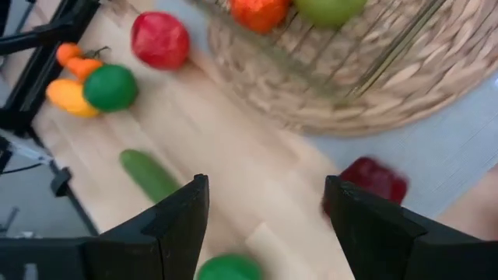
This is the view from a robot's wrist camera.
**Question:** How far left/right must the TCP travel to sit in line with the dark plum located at (373, 180)? Use a full sentence.
**Answer:** Compared with the fingertips, the dark plum located at (373, 180) sits off to the side by 10.7 cm right.

**Question:** What's the remaining forward stroke to the dark plum located at (373, 180)? Use a full sentence.
**Answer:** The remaining forward travel before the fingers are even with the dark plum located at (373, 180) is 10.9 cm.

